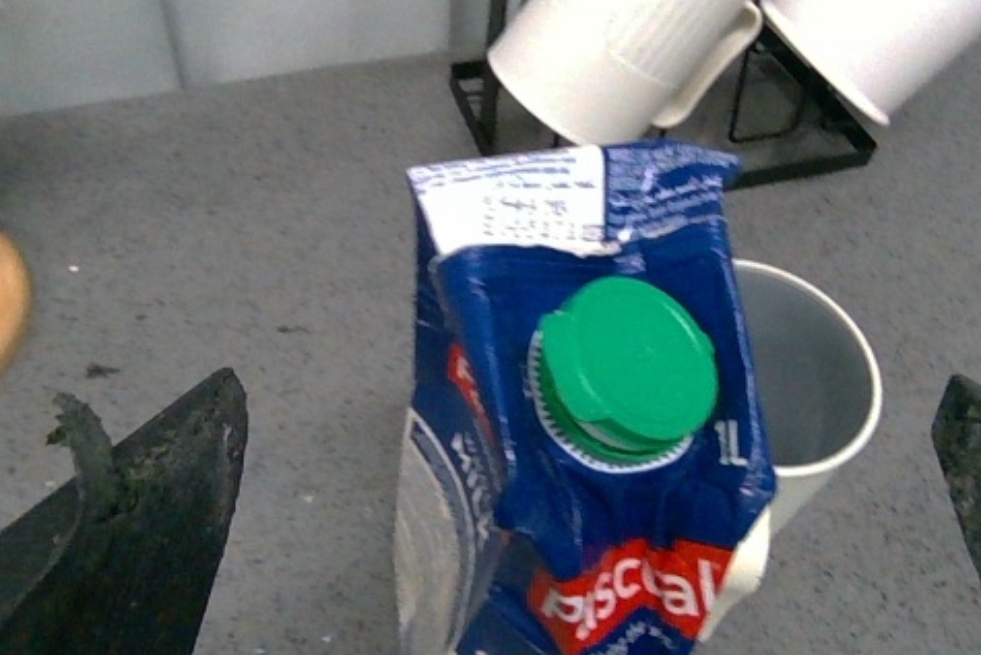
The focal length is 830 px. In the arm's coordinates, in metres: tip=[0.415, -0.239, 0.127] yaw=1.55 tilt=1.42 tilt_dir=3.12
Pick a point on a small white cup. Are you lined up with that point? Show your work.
Small white cup: at (639, 17)
Going straight down, the gripper lands at: (550, 580)
Offset right in the image ≈ 0.047 m
Offset up in the image ≈ 0.255 m
Image right, in the arm's axes = (cos(yaw), sin(yaw)) = (cos(1.55), sin(1.55)) = (0.021, 1.000)
Image up, in the arm's axes = (-sin(yaw), cos(yaw)) = (-1.000, 0.021)
Move = offset right · image right + offset up · image up = 0.047 · (0.021, 1.000) + 0.255 · (-1.000, 0.021) = (-0.254, 0.052) m
Target = tip + move = (0.415, -0.239) + (-0.254, 0.052) = (0.161, -0.187) m
Length of the move = √((-0.254)² + 0.052²) = 0.259 m
Lined up (within 0.02 m)? 0.259 ≥ 0.02, so no
